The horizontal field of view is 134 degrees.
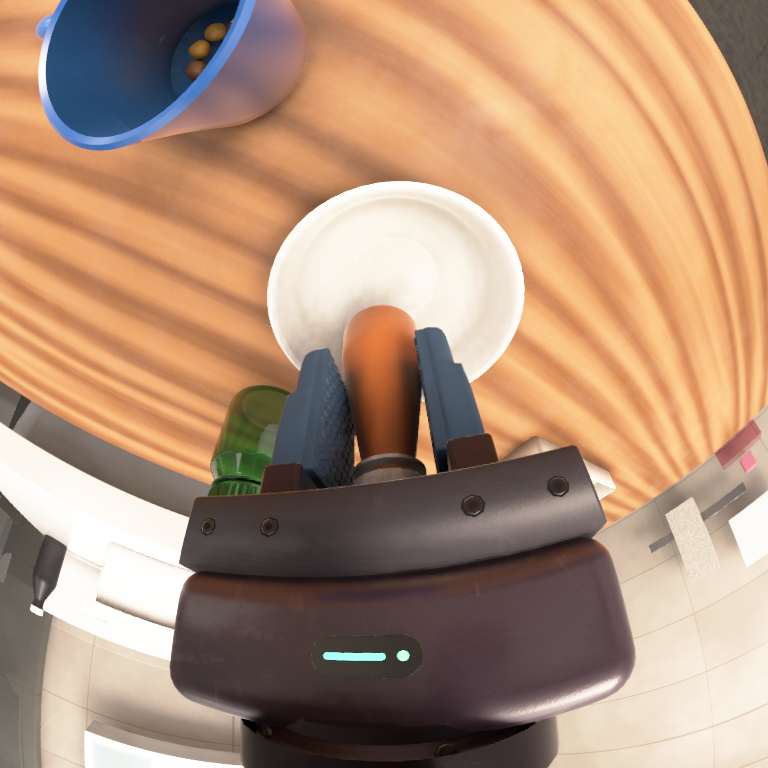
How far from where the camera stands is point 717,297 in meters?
0.175

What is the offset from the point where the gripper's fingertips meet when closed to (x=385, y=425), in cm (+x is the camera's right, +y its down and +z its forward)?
(0.1, 1.7, -2.6)

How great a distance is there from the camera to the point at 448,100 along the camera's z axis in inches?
4.35

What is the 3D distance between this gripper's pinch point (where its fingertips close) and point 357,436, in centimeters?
3.0

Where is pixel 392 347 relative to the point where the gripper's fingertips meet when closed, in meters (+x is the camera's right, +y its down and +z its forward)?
(0.004, -0.011, -0.006)

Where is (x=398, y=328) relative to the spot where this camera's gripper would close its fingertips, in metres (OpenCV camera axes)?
(0.007, -0.019, 0.002)

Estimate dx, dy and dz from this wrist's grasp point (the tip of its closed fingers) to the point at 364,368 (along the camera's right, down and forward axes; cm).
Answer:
(-0.6, -0.2, -1.0)

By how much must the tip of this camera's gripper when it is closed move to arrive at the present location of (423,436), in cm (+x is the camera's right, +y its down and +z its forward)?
(3.5, 4.8, 14.6)

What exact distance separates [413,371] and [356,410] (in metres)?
0.027

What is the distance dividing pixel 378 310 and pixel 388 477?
0.257ft

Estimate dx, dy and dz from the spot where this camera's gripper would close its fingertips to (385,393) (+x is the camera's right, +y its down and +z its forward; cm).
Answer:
(0.1, 0.7, -1.9)

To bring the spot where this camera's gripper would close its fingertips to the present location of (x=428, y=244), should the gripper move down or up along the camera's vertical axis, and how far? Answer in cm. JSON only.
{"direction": "up", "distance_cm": 6.7}

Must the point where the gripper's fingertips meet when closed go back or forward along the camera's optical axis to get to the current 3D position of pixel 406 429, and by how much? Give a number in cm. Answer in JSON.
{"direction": "back", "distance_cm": 2.5}

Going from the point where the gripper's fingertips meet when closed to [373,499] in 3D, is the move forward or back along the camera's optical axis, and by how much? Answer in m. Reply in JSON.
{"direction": "back", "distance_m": 0.066}

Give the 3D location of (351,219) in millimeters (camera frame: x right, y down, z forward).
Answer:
(-15, -76, 139)

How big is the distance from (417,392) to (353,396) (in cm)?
2.4

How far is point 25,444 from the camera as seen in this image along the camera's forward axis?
0.762ft

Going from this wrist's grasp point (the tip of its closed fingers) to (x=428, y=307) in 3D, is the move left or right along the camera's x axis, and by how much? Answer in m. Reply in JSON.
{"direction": "right", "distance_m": 0.026}

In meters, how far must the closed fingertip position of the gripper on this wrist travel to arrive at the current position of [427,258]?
0.073

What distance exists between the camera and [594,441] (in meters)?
0.303
